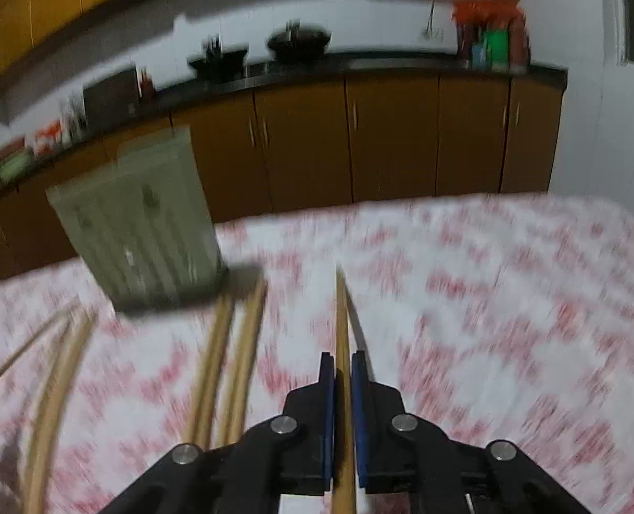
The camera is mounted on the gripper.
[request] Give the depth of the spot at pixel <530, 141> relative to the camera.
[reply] 1331 mm
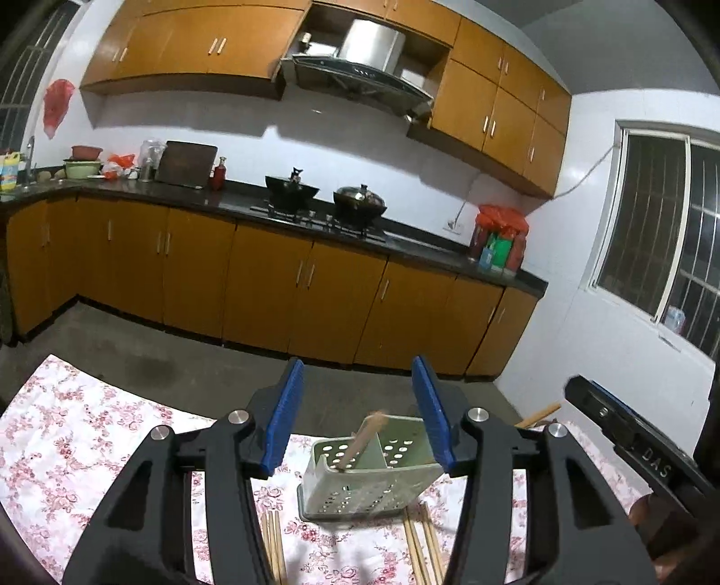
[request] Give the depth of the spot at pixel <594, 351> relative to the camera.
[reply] 1159 mm
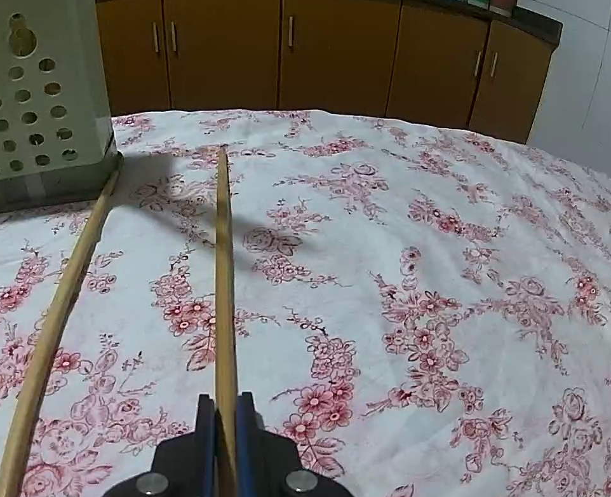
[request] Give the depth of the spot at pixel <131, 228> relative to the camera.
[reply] 195 mm
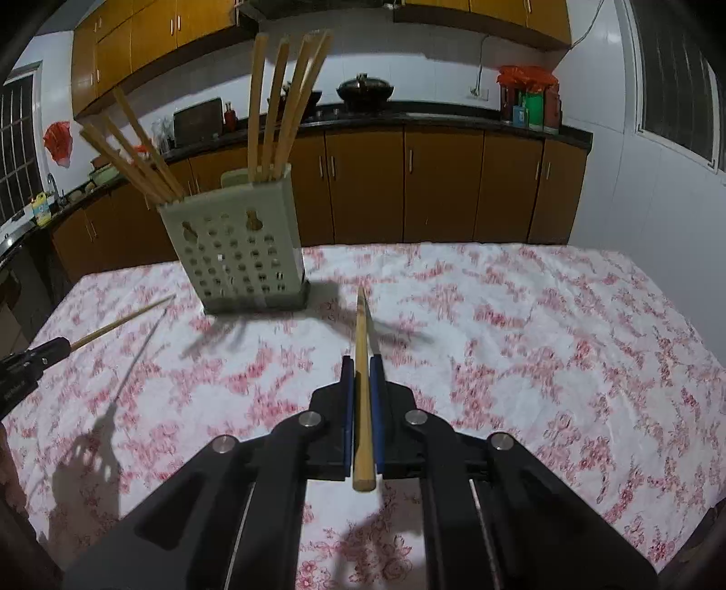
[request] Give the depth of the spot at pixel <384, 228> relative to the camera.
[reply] 1496 mm
